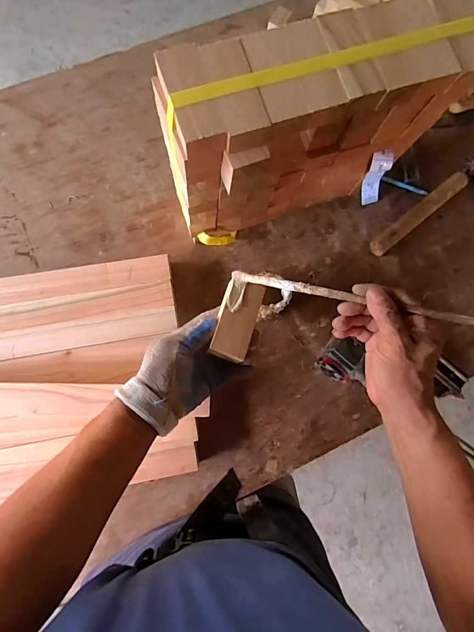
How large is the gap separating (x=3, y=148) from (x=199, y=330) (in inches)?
21.15

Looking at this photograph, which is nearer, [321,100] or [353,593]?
[321,100]

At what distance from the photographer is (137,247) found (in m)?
0.66

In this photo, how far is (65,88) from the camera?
67.0 cm

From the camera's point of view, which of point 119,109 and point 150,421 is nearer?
point 150,421

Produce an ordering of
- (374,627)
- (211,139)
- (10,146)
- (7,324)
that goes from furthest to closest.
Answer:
1. (374,627)
2. (10,146)
3. (7,324)
4. (211,139)

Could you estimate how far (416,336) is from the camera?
35.2 cm

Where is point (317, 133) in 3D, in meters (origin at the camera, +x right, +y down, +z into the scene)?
(0.101, -0.229, 0.451)

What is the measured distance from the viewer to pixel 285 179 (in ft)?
1.72

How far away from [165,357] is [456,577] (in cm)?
34.0

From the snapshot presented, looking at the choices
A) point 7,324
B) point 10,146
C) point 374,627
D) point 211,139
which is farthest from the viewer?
point 374,627

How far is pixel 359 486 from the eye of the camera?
143.2cm

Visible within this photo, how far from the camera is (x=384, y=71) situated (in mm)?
374

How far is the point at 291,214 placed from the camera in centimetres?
67.5

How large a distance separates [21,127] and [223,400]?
0.61 metres

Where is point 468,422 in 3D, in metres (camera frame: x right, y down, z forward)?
(0.981, 0.450, 1.524)

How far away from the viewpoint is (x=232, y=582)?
11.61 inches

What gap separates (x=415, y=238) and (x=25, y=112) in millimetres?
762

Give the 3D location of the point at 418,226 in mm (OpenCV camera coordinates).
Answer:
(347, -170, 687)

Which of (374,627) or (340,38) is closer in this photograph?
(340,38)

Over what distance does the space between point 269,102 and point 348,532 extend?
1558mm

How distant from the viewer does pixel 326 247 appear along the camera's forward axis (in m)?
0.67

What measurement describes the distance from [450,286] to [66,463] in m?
0.69
